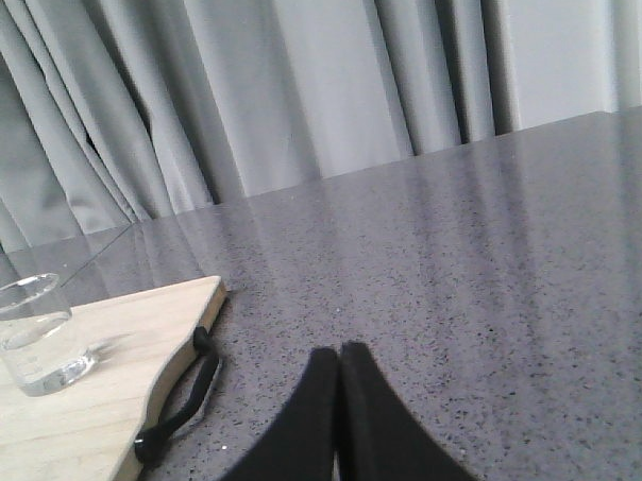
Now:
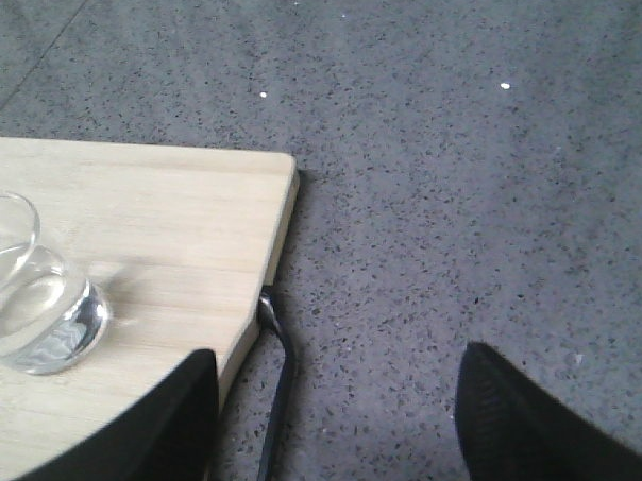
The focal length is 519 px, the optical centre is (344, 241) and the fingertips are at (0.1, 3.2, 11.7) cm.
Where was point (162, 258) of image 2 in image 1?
[134, 331]
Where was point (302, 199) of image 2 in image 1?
[230, 300]
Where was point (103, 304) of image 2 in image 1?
[91, 358]
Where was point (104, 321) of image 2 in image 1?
[91, 363]
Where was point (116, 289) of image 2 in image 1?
[102, 350]
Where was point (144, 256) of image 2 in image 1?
[123, 333]
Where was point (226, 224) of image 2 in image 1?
[175, 309]
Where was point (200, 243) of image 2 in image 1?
[158, 320]
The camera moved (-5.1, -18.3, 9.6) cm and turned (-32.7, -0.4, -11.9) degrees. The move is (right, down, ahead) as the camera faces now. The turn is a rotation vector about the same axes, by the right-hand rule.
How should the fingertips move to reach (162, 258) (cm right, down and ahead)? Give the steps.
In image 1: (134, 331)
Lens distortion: small
Without the rotation = (134, 331) rotated by (32.7, 0.4, 11.9) degrees = (137, -27)
Disparity in y = -27 − 258 = -285 px
Pixels from centre = -27 − 241 = -268 px
Depth = (focal length × move down − pixels from centre × move ahead) / disparity = (519 × (-18.3) − (-268) × 9.6) / (-285) = (-9497.7 − (-2572.8)) / (-285) = -6924.9 / (-285) = 24.3 cm
Right of the camera = (x − centre x) × depth / focal length = (162 − 344) × 24.3 / 519 = -8.5 cm
Down from the camera = (y − centre y) × depth / focal length = (258 − 241) × 24.3 / 519 = 0.8 cm
Offset = (right, down, depth) − fingertips = (-8.5, 0.8, 24.3) − (0.1, 3.2, 11.7) = (-8.6, -2.4, 12.6) cm
Would the fingertips close on that exact spot? no
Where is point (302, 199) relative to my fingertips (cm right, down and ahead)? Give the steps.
In image 1: (230, 300)
Lens distortion: small
Without the rotation = (230, 300) rotated by (32.7, 0.4, 11.9) degrees = (243, -42)
Disparity in y = -42 − 199 = -241 px
Pixels from centre = -42 − 241 = -283 px
Depth = (focal length × move down − pixels from centre × move ahead) / disparity = (519 × (-18.3) − (-283) × 9.6) / (-241) = (-9497.7 − (-2716.8)) / (-241) = -6780.9 / (-241) = 28.1 cm
Right of the camera = (x − centre x) × depth / focal length = (302 − 344) × 28.1 / 519 = -2.3 cm
Down from the camera = (y − centre y) × depth / focal length = (199 − 241) × 28.1 / 519 = -2.3 cm
Offset = (right, down, depth) − fingertips = (-2.3, -2.3, 28.1) − (0.1, 3.2, 11.7) = (-2.4, -5.5, 16.4) cm
Would the fingertips close on that exact spot? no
